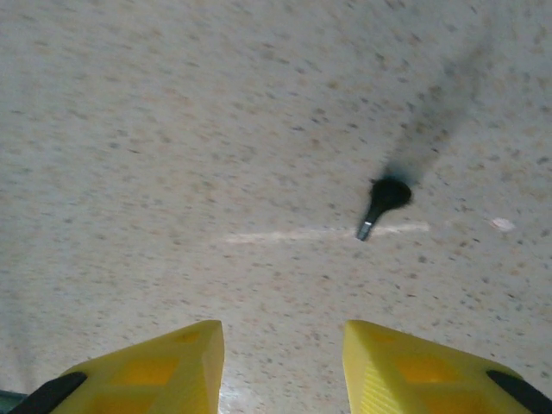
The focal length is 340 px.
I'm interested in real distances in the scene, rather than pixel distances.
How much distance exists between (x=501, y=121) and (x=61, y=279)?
27.4 cm

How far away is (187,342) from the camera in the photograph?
0.076 metres

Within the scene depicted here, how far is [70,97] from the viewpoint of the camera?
0.546ft

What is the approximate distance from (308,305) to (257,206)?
0.063 meters

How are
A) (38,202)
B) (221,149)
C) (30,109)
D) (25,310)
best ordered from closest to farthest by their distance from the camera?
(221,149)
(30,109)
(38,202)
(25,310)

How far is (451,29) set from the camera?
111 mm

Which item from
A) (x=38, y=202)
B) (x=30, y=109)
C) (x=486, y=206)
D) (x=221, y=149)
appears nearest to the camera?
(x=486, y=206)

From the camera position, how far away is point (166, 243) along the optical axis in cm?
19.3

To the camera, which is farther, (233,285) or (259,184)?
(233,285)

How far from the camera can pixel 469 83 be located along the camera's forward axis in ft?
0.382

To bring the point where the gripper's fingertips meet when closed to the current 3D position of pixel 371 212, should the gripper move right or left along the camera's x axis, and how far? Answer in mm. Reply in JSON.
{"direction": "right", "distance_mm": 37}

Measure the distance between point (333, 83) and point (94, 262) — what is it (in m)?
0.186

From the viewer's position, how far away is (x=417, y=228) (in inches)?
5.74

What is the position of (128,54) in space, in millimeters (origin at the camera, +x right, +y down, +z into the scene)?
(-66, -69, 147)

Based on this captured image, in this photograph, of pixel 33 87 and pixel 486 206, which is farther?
pixel 33 87

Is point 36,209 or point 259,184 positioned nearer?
point 259,184

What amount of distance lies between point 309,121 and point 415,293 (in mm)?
95

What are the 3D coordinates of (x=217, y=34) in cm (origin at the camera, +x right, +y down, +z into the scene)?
(-2.4, -7.0, 13.3)

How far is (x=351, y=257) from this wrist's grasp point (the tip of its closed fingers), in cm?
7.7

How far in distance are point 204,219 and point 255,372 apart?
4.49 inches

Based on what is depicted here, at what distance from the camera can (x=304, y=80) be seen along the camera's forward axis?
0.132 m

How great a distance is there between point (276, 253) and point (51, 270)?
17.3cm

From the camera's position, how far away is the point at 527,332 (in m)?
0.153

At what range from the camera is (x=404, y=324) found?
170 millimetres

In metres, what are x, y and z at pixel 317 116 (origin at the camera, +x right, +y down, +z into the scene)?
(0.016, -0.038, 0.136)

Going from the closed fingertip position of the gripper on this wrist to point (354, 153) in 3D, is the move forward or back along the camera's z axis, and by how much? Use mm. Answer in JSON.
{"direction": "forward", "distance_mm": 46}

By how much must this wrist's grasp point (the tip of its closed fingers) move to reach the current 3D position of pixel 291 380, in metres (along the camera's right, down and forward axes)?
(0.007, 0.075, 0.123)
